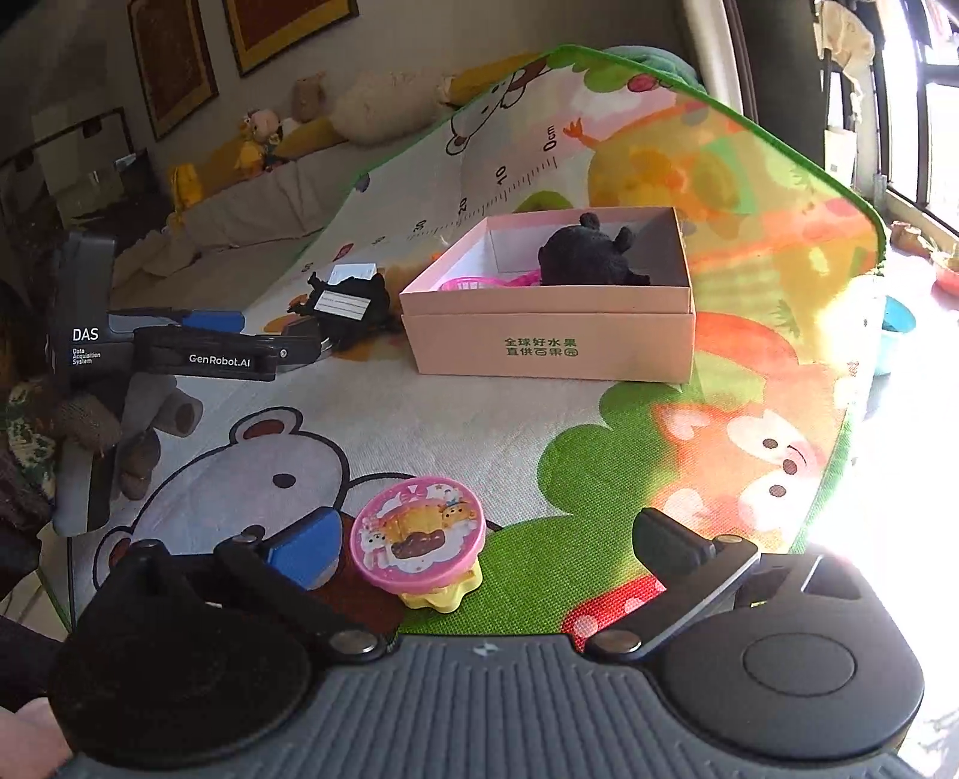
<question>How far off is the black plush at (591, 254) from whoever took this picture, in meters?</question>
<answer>It's roughly 0.329 m from the lens.</answer>
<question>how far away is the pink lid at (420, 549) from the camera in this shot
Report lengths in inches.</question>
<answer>Its depth is about 6.5 in.</answer>
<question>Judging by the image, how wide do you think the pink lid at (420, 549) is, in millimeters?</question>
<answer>Around 55 mm across.</answer>
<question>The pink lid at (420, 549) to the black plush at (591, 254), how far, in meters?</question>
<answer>It comes to 0.261 m.</answer>
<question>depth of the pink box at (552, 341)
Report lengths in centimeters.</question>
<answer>The depth is 28.8 cm.</answer>
